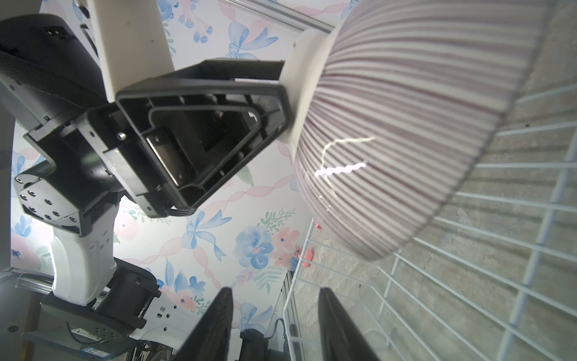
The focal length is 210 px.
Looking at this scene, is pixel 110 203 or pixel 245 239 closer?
pixel 110 203

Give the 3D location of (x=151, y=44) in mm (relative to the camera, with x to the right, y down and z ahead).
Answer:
(-86, -80, 126)

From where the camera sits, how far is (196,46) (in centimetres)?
62.3

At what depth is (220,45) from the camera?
2.070ft

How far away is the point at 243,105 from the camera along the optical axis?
87 millimetres

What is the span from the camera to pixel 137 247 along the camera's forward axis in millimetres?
684

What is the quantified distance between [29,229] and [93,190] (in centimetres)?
83.5

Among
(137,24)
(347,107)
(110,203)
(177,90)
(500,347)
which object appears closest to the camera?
(347,107)

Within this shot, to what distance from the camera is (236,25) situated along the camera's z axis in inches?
24.74

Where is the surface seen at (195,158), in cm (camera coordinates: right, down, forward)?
(-5.1, -1.1, 11.3)

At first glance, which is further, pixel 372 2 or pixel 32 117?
pixel 32 117

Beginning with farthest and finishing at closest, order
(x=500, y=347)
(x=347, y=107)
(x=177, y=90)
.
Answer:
(x=500, y=347) > (x=177, y=90) > (x=347, y=107)

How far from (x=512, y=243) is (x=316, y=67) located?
0.685 ft

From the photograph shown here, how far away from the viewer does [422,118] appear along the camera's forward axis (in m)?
0.051

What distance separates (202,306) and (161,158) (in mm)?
811

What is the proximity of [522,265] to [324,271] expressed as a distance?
0.352 meters

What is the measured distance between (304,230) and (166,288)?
0.517 m

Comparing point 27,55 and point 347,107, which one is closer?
point 347,107

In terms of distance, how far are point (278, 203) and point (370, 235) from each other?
653 millimetres

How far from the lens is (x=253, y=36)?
0.638 meters

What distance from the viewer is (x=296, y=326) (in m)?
0.539

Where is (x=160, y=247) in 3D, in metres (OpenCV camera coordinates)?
(-0.435, 0.214, 0.693)

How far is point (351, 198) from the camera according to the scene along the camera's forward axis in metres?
0.067
